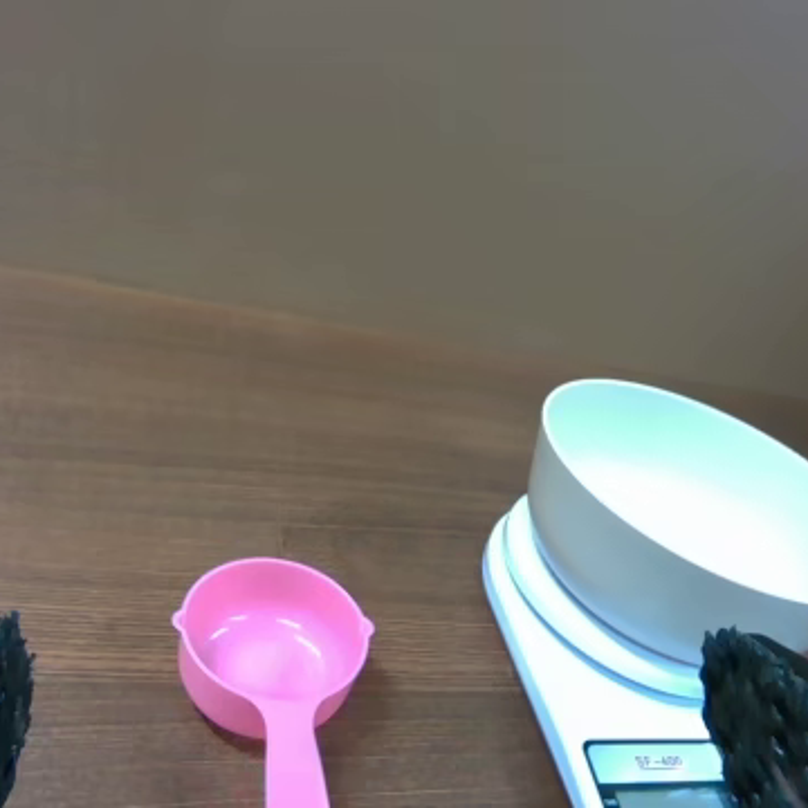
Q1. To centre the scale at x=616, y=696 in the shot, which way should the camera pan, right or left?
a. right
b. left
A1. a

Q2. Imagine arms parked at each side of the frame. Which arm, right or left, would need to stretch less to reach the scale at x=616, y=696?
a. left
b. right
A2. b

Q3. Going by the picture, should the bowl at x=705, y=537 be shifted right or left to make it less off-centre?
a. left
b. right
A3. a

